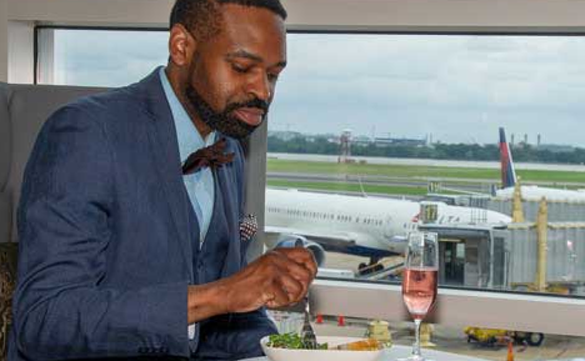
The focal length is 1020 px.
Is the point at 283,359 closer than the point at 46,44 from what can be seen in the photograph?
Yes

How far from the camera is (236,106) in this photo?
1.96m

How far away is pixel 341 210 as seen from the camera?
3.19 metres

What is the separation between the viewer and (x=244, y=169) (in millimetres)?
2525

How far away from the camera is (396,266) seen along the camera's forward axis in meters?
3.27

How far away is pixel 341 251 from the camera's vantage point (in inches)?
130

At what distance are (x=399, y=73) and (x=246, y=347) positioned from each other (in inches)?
51.5

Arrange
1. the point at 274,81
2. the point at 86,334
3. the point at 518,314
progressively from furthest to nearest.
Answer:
the point at 518,314
the point at 274,81
the point at 86,334

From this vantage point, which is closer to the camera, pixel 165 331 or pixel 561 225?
pixel 165 331

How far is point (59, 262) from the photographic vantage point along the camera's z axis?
1706 mm

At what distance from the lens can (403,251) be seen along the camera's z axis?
3176mm

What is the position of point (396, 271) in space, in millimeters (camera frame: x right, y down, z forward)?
(336, 294, 3264)

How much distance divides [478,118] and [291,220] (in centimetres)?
69

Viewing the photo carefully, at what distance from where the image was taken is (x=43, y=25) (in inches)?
137

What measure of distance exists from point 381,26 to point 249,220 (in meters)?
0.93

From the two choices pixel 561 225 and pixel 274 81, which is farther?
pixel 561 225

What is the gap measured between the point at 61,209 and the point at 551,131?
5.96 ft

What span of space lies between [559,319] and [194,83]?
4.82 ft

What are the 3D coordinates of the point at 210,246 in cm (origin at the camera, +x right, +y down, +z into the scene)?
(-17, 14, 208)

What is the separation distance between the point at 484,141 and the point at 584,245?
1.48 feet

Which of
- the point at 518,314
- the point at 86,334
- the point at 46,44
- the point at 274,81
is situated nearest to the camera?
the point at 86,334

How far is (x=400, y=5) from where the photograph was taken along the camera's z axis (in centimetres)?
299

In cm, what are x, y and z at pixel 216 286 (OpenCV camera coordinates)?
(-13, 18, 171)
